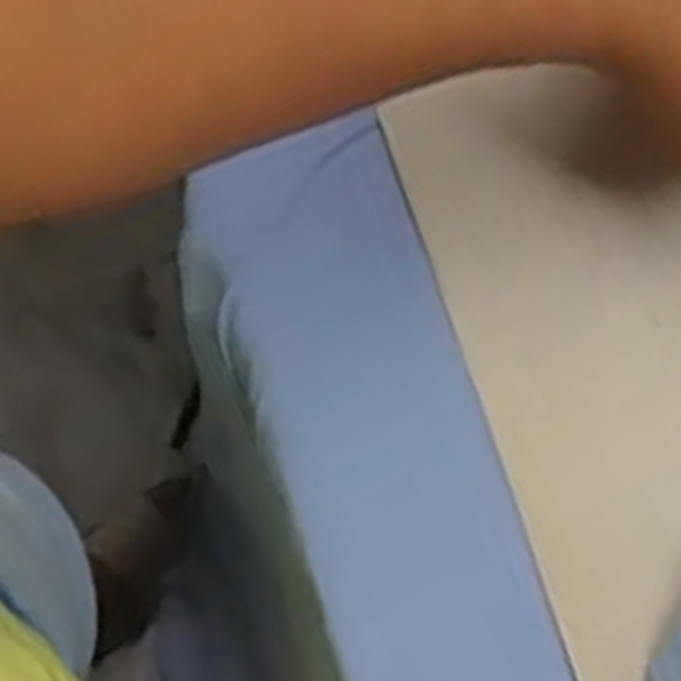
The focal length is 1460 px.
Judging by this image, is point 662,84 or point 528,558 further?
point 528,558

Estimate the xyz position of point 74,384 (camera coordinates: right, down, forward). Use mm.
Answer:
(-266, 44, 1455)

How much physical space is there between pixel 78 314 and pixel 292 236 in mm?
969

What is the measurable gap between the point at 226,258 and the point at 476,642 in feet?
0.469

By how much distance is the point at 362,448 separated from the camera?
18.59 inches

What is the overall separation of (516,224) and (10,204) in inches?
7.78

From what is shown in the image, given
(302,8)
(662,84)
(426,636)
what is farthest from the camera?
(426,636)

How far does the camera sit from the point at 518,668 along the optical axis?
458 mm

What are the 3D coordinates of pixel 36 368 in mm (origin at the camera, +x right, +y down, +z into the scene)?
(-300, 28, 1432)

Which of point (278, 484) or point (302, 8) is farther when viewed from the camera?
point (278, 484)

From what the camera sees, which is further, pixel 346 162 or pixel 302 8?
pixel 346 162

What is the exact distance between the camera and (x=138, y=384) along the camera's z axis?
147.3cm

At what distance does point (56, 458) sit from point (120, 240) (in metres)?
0.267

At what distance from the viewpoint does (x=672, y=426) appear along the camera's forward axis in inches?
18.28

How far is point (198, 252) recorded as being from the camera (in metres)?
0.476

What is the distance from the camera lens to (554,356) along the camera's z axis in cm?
47.4

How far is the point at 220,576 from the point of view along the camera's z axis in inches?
28.90

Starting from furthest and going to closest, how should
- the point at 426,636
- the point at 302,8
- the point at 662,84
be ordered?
the point at 426,636
the point at 662,84
the point at 302,8

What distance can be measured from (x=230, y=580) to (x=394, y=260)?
293 mm

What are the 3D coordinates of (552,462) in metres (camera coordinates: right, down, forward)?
(0.066, 0.038, 0.470)

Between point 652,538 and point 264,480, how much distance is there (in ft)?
0.398

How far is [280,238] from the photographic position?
0.472m

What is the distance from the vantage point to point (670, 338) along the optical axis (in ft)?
1.540
